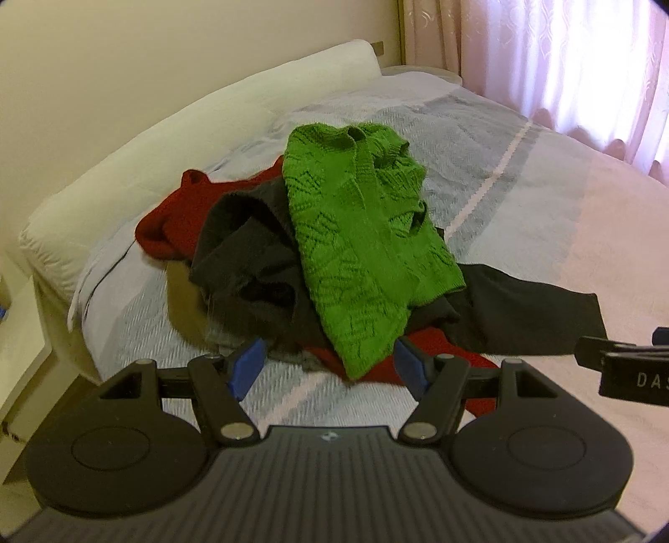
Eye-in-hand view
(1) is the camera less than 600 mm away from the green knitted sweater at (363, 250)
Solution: yes
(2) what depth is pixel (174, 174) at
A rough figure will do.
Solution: about 721 mm
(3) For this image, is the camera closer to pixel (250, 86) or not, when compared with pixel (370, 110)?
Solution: no
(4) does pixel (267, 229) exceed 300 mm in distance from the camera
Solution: yes
